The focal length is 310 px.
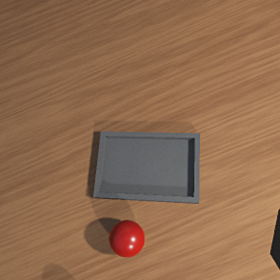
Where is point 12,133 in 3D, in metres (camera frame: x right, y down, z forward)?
(-0.189, -0.010, 0.455)

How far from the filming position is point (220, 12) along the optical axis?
1.576ft

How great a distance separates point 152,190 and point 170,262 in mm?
88

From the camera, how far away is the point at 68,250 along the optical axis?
15.24 inches

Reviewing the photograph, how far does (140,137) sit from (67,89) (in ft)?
0.465

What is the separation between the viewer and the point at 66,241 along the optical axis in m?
0.392

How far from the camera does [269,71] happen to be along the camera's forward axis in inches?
17.20

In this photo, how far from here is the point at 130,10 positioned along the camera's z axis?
504 mm

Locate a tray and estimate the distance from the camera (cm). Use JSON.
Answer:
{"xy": [148, 167], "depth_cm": 40.8}

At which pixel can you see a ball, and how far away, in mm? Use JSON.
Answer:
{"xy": [126, 239], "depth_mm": 342}

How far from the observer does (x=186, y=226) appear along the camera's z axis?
0.380 metres

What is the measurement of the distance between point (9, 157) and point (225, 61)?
0.341 metres

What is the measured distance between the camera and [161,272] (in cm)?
36.5

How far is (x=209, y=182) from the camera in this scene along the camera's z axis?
395mm

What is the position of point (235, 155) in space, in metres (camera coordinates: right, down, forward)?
(0.124, 0.020, 0.402)

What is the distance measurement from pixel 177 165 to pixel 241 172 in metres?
0.080
